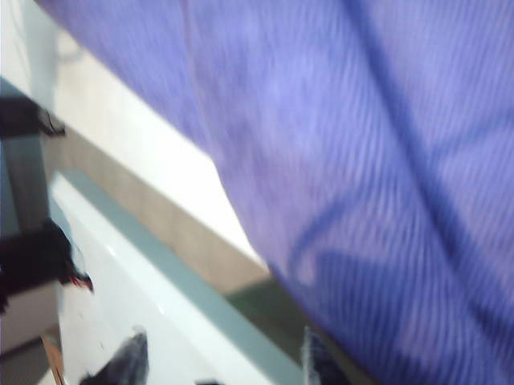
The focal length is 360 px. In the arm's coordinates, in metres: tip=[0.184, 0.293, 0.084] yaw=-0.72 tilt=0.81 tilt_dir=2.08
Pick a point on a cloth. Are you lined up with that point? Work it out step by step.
Cloth: at (388, 160)
Spot straight below the gripper: (341, 266)
Gap right in the picture ≈ 0.015 m
Gap up in the picture ≈ 0.042 m
Picture right, in the arm's axes = (cos(yaw), sin(yaw)) = (cos(-0.72), sin(-0.72)) = (0.752, -0.659)
Picture up, in the arm's axes = (-sin(yaw), cos(yaw)) = (0.659, 0.752)
Move = gap right * picture right + gap up * picture up = 0.015 * (0.752, -0.659) + 0.042 * (0.659, 0.752) = (0.039, 0.022) m
Target = tip + move = (0.184, 0.293) + (0.039, 0.022) = (0.223, 0.315) m
Distance to move = sqrt(0.039^2 + 0.022^2) = 0.045 m
Lined up (within 0.02 m)? 0.045 >= 0.02, so no
